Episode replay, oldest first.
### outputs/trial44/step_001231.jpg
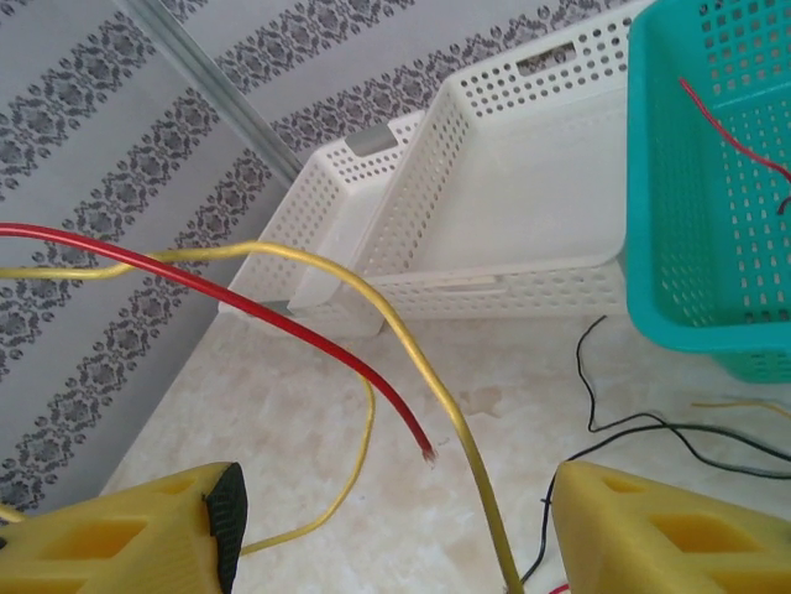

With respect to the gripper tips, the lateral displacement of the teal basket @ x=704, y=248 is 224 millimetres right.
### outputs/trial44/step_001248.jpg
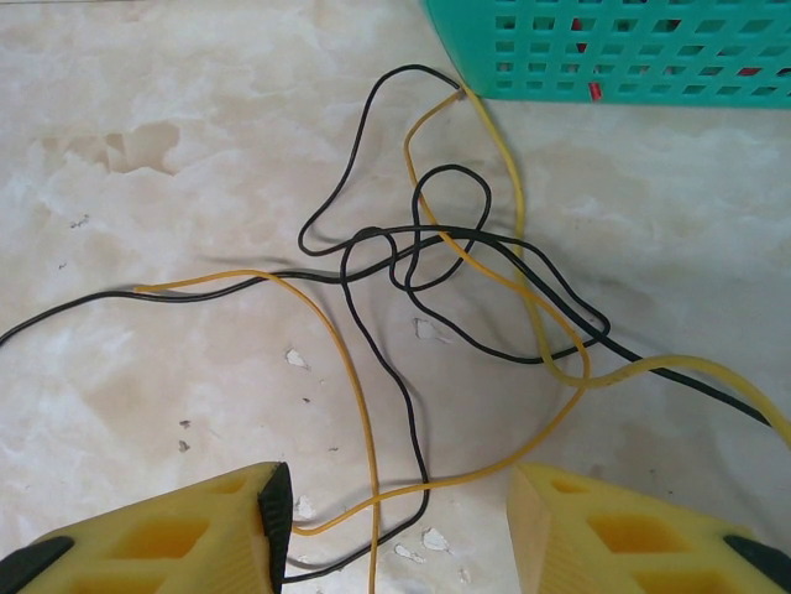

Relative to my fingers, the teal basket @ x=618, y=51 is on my right.
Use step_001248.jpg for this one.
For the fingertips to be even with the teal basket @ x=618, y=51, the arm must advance 97 millimetres.
